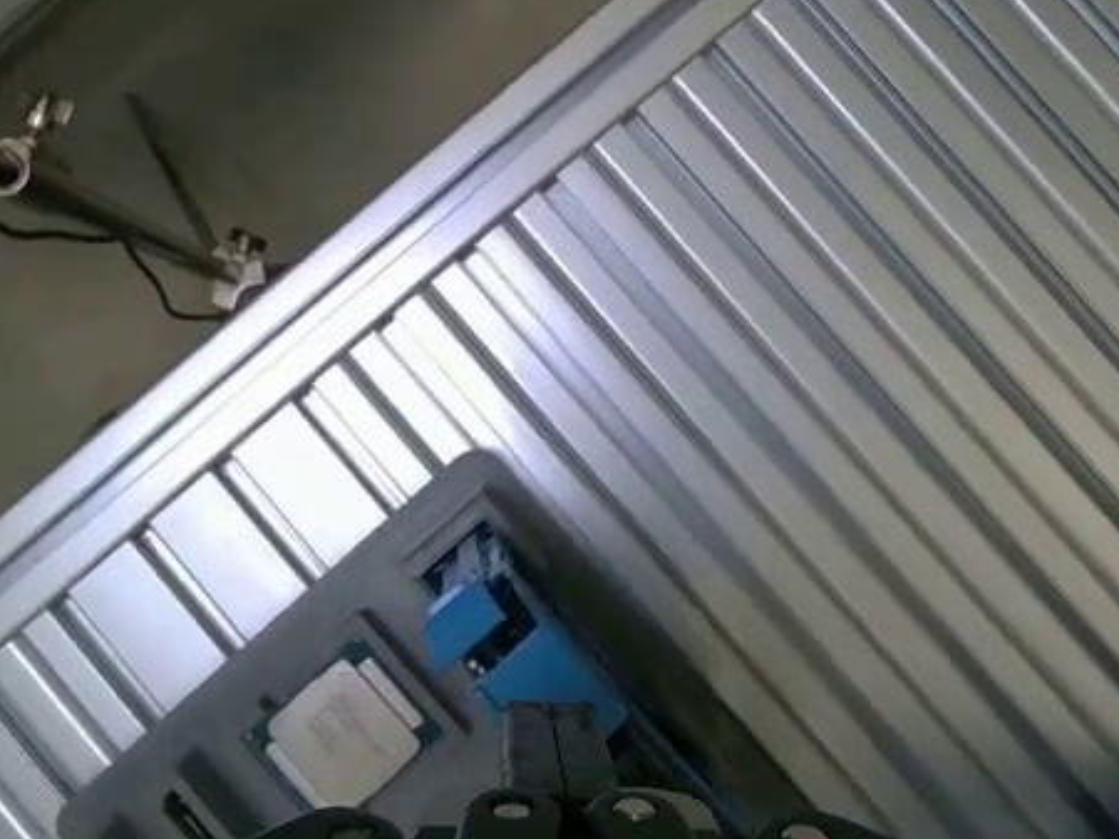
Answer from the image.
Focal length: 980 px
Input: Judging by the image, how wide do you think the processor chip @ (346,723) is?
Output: Approximately 4.9 cm.
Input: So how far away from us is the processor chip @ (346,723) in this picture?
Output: Approximately 33.1 cm.
